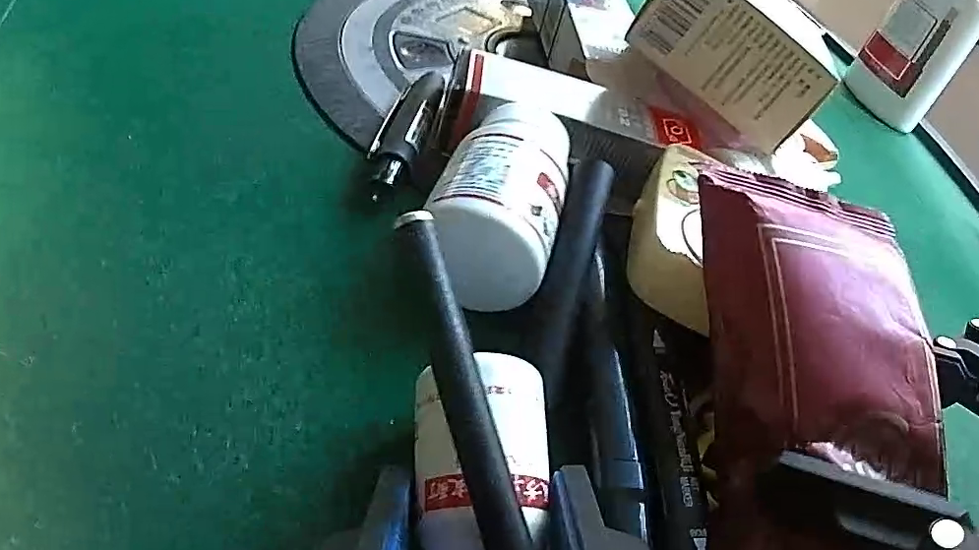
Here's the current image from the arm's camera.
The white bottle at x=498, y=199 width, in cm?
Roughly 3.1 cm.
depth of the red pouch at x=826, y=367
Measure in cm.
Roughly 12.2 cm.
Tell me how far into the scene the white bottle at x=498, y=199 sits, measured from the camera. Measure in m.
Roughly 0.137 m.
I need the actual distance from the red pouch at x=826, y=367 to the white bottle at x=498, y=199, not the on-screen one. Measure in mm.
Roughly 86 mm.
